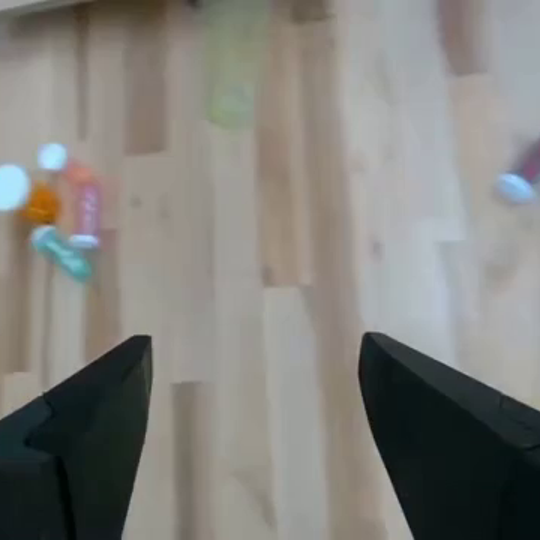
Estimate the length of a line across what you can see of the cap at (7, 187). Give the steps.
True size ≈ 4.4 cm
Endpoints: (7, 165), (7, 210)
Size in the image = 210 - 165 = 45 px
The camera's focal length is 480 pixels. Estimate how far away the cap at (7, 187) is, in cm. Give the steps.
Distance = focal length × true size / size in the image = 480 × 4.4 / 45 = 46.9 cm
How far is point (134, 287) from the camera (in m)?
0.467
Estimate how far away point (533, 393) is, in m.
0.372
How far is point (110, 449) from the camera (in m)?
0.076
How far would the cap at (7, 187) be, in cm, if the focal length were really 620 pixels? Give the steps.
Distance = focal length × true size / size in the image = 620 × 4.4 / 45 = 60.6 cm
